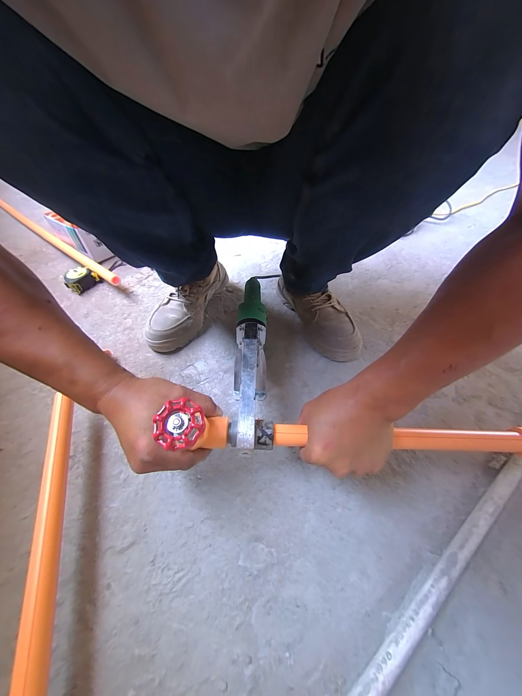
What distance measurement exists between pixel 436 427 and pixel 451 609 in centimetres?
22.1

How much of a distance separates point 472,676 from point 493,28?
0.511m

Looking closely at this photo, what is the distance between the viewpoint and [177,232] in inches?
12.87

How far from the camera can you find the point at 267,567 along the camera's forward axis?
288 mm

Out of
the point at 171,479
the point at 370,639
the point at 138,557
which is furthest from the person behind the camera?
the point at 171,479

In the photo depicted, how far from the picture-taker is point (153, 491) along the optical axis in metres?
0.340

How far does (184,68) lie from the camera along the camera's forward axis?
144mm

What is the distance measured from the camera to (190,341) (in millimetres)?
531

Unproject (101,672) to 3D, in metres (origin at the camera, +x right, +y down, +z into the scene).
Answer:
(-0.159, 0.323, 0.237)

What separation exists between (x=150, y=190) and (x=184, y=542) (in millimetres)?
414

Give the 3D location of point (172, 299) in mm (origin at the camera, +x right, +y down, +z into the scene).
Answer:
(-197, -107, 528)

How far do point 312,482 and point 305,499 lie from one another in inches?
1.01

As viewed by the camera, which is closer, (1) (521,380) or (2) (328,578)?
(2) (328,578)

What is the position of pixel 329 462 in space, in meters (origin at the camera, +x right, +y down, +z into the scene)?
(0.072, 0.121, 0.251)

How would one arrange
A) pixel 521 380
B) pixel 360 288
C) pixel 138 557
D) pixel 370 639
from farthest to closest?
pixel 360 288, pixel 521 380, pixel 138 557, pixel 370 639

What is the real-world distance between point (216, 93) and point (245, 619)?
1.563 feet

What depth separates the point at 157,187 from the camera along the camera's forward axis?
24.7 cm

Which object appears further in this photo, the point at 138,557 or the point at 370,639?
the point at 138,557

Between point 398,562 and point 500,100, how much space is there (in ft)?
1.429

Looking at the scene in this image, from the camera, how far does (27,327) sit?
0.229 meters

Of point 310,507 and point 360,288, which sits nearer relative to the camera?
point 310,507

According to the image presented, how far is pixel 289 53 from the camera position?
0.142 meters

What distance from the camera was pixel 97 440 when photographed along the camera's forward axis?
0.390 metres
